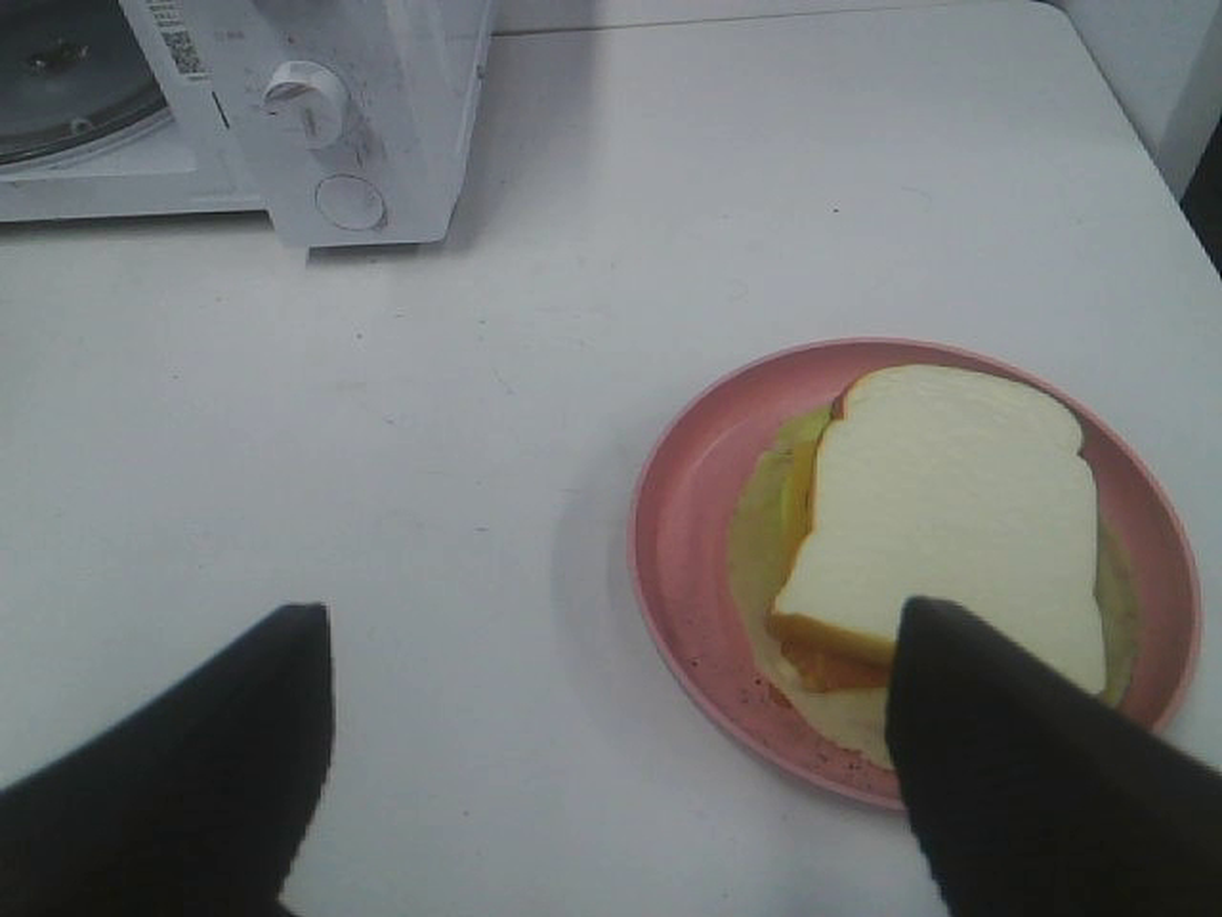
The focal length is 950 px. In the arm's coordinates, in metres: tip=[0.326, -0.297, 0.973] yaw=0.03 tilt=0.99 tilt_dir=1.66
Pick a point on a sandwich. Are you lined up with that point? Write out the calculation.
Sandwich: at (946, 509)
Going straight down, the gripper lands: below the picture
Offset right in the picture ~ 0.113 m
Offset up in the picture ~ 0.133 m
Picture right, in the arm's axes = (cos(yaw), sin(yaw)) = (cos(0.03), sin(0.03)) = (1.000, 0.030)
Picture up, in the arm's axes = (-sin(yaw), cos(yaw)) = (-0.030, 1.000)
Move = offset right * picture right + offset up * picture up = 0.113 * (1.000, 0.030) + 0.133 * (-0.030, 1.000) = (0.109, 0.136) m
Goal = tip + move = (0.326, -0.297) + (0.109, 0.136) = (0.435, -0.161) m
Length of the move = sqrt(0.109**2 + 0.136**2) = 0.174 m
Lined up (within 0.02 m)? 0.174 >= 0.02, so no
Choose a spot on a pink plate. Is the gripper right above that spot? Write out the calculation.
Pink plate: at (678, 516)
Going straight down, the gripper lands: below the picture
Offset right in the picture ~ 0.017 m
Offset up in the picture ~ 0.161 m
Picture right, in the arm's axes = (cos(yaw), sin(yaw)) = (cos(0.03), sin(0.03)) = (1.000, 0.030)
Picture up, in the arm's axes = (-sin(yaw), cos(yaw)) = (-0.030, 1.000)
Move = offset right * picture right + offset up * picture up = 0.017 * (1.000, 0.030) + 0.161 * (-0.030, 1.000) = (0.012, 0.162) m
Goal = tip + move = (0.326, -0.297) + (0.012, 0.162) = (0.338, -0.135) m
Length of the move = sqrt(0.012**2 + 0.162**2) = 0.162 m
Lined up (within 0.02 m)? 0.162 >= 0.02, so no
